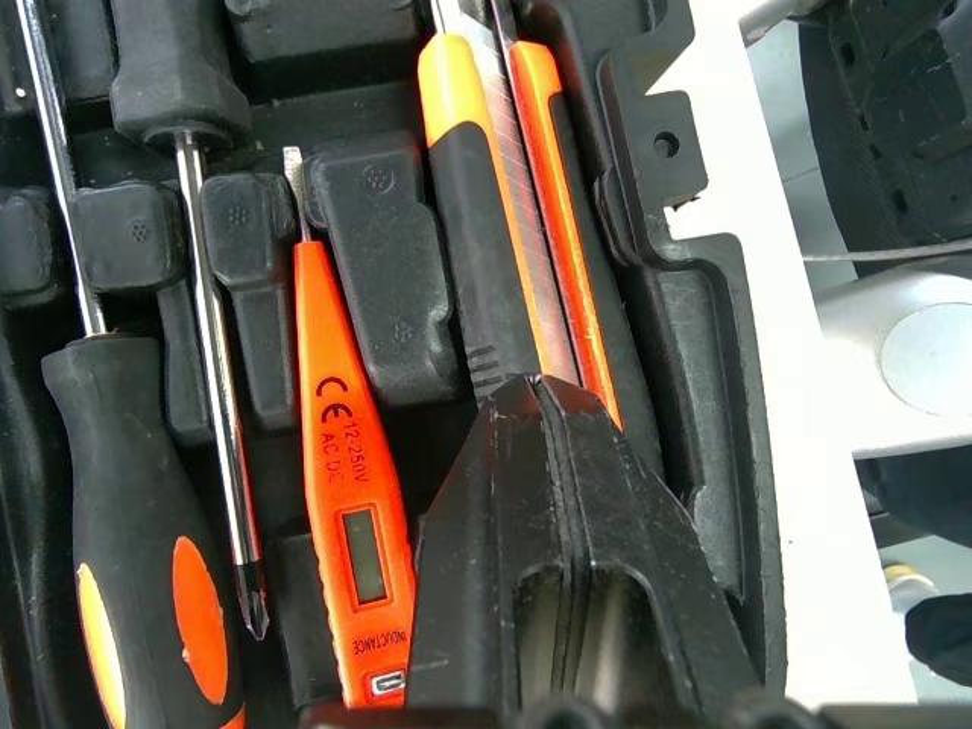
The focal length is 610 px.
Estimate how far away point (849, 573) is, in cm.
12.4
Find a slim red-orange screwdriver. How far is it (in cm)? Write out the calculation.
Position in the image: (347, 503)
Edges: (302, 433), (380, 420)
Size in the image = sqrt((380 - 302)**2 + (433 - 420)**2) = 79 px
Physical size ~ 1.4 cm
Depth = focal length * physical size / size in the image = 610 * 1.4 / 79 = 10.8 cm
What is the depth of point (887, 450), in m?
0.286
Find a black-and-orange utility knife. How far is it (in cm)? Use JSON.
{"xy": [509, 228], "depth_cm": 11.0}
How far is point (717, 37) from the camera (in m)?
0.131
